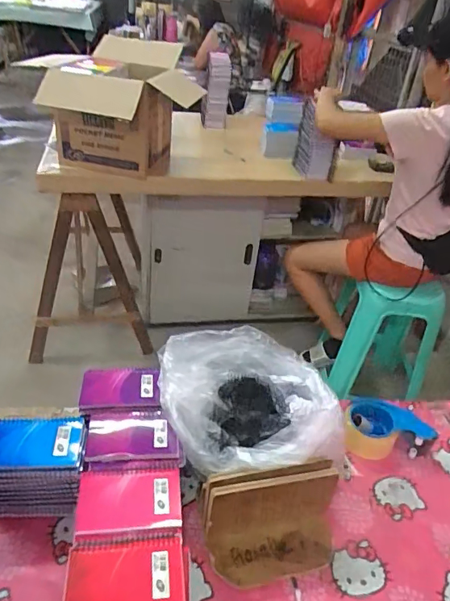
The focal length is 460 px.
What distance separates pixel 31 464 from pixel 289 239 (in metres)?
1.582

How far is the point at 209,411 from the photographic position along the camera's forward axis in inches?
29.04

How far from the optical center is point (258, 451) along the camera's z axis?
65.8cm

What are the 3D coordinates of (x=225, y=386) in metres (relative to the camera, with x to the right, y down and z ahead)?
(0.001, 0.149, 0.797)

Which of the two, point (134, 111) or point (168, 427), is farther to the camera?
point (134, 111)

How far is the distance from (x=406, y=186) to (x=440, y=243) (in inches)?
8.63

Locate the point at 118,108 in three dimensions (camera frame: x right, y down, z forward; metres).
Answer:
(-0.290, -0.520, 1.240)

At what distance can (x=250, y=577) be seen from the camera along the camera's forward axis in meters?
0.651

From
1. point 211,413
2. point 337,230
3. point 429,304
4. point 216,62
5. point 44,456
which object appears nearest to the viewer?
point 44,456

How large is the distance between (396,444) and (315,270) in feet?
3.284

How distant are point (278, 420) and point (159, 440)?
198 mm

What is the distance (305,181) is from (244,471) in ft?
3.810

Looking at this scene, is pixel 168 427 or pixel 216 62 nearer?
pixel 168 427

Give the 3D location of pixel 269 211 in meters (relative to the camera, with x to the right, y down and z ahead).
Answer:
(0.190, -0.378, 1.960)

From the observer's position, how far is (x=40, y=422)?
684mm

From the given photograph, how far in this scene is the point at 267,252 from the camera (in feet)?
6.862

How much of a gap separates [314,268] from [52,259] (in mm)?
1004

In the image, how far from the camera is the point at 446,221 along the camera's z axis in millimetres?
1416

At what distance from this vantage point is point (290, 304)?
7.231ft

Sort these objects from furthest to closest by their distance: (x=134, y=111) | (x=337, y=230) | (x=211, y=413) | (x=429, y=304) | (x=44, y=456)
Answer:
(x=337, y=230) > (x=429, y=304) > (x=134, y=111) > (x=211, y=413) > (x=44, y=456)

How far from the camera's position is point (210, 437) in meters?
0.719

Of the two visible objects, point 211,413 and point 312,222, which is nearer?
point 211,413

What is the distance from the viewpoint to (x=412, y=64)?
2499 mm
